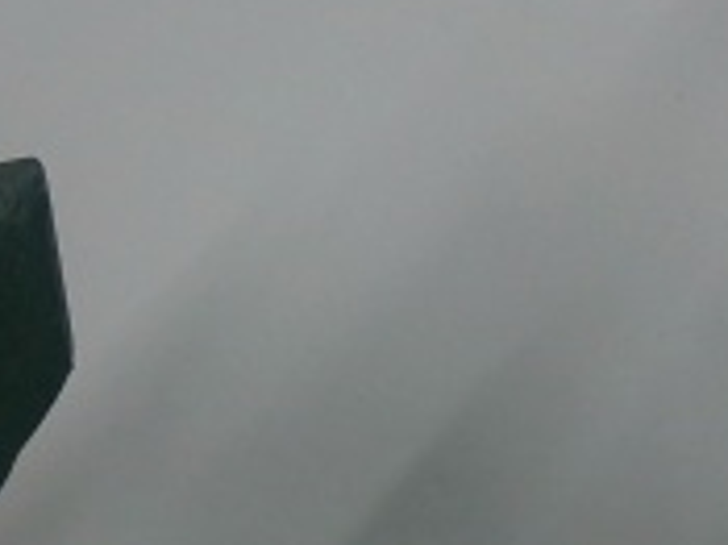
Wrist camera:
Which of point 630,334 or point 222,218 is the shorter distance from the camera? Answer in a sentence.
Looking at point 630,334 and point 222,218, what sits nearer the lens is point 630,334.

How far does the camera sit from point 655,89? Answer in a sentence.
Point 655,89 lies at roughly 16.1 cm from the camera.

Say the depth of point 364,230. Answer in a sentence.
The camera's distance to point 364,230 comes out to 15.7 cm.

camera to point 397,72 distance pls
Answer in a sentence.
Measured from the camera, point 397,72 is 17.4 cm away.

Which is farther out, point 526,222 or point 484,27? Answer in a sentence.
Depth comparison of point 526,222 and point 484,27: the farther is point 484,27.

